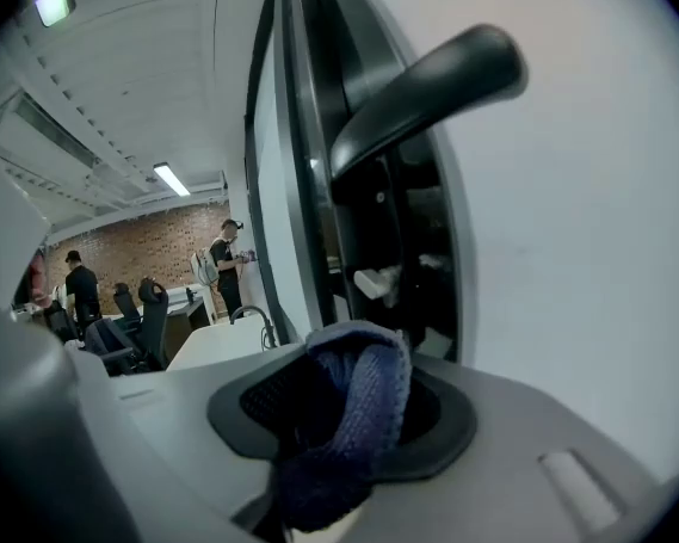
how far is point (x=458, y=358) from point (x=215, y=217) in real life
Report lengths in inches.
171.9 inches

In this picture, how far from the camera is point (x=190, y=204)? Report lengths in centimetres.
303.3 centimetres

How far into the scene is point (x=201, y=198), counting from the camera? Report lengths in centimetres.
304.8 centimetres

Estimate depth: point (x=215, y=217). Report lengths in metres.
3.298 metres

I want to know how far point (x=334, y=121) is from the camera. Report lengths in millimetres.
125 millimetres

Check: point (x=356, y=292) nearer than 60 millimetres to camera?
no

